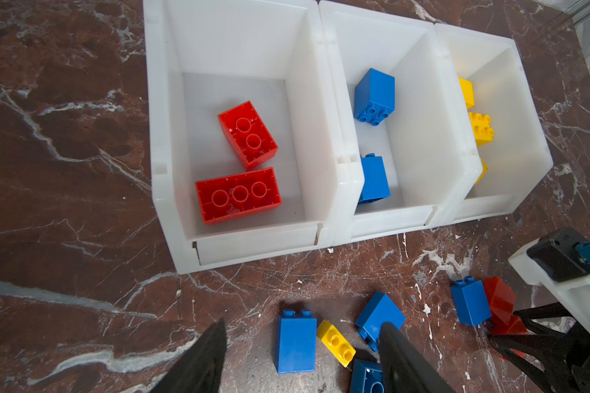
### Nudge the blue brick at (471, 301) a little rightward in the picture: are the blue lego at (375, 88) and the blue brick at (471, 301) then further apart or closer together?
further apart

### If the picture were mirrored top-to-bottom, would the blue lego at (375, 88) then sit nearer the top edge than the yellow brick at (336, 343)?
no

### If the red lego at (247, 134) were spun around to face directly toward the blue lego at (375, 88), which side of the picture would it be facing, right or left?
right

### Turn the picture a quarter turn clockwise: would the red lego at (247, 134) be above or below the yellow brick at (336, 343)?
above

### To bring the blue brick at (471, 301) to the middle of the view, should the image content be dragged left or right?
left

